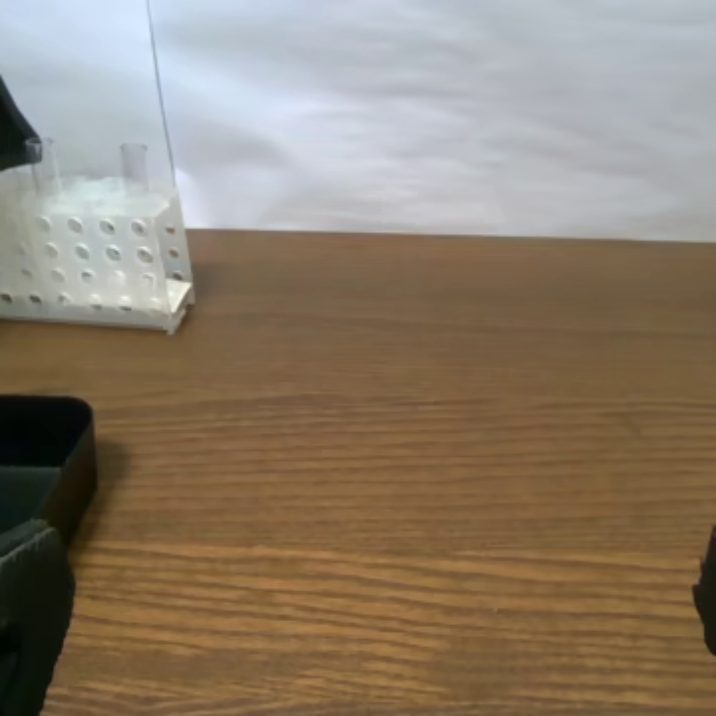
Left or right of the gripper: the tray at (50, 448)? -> The answer is left.
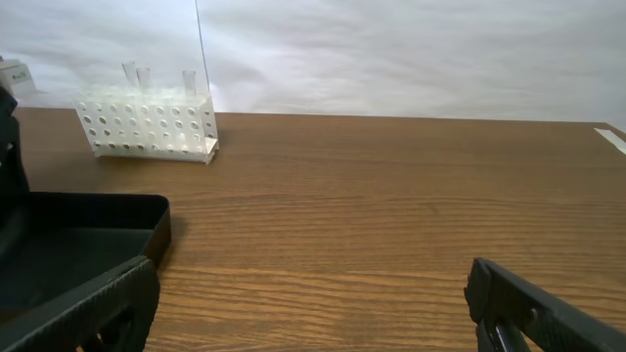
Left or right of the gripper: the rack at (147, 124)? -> The answer is left.
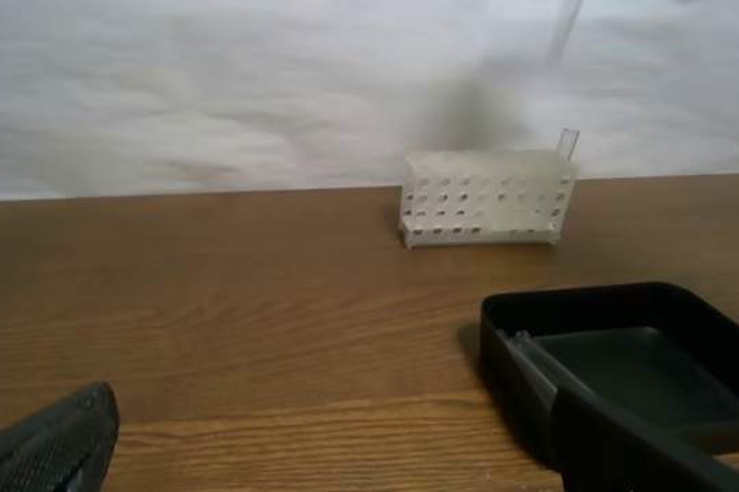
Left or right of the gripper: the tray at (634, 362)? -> The answer is right.
